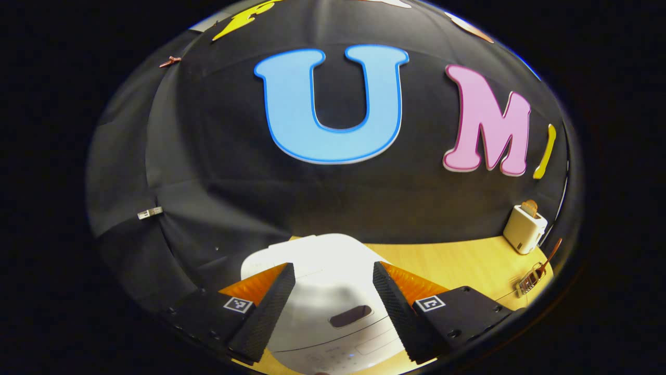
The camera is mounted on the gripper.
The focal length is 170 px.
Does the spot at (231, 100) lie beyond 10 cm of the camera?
Yes.
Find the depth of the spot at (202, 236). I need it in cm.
I'd estimate 33.8 cm.
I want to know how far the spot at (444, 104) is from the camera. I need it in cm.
14.8 cm, roughly.
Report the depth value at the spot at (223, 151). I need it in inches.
It's roughly 9.5 in from the lens.
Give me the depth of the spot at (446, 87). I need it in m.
Roughly 0.130 m from the viewpoint.
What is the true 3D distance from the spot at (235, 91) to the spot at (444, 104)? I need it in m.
About 0.290 m, straight-line.
